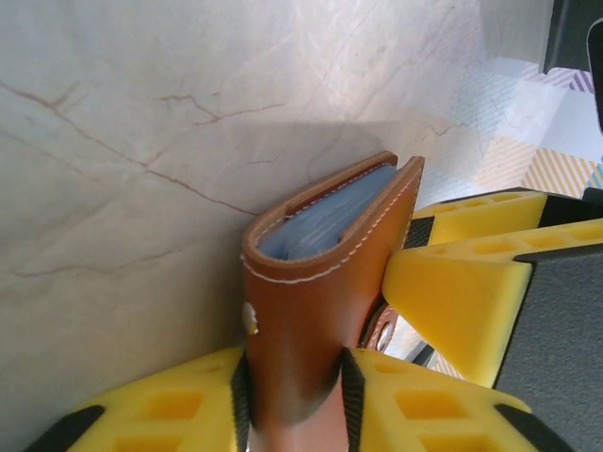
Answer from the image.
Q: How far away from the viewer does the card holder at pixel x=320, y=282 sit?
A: about 6.7cm
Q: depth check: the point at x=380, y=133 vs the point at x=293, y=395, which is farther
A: the point at x=380, y=133
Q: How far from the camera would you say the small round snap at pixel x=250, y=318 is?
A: about 7.0cm
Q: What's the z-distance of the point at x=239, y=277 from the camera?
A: about 8.6cm
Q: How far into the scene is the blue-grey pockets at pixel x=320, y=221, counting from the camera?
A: about 8.0cm
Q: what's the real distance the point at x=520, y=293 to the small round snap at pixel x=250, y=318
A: about 6.2cm
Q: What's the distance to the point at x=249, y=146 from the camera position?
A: about 7.0cm
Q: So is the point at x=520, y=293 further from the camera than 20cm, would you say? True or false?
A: false
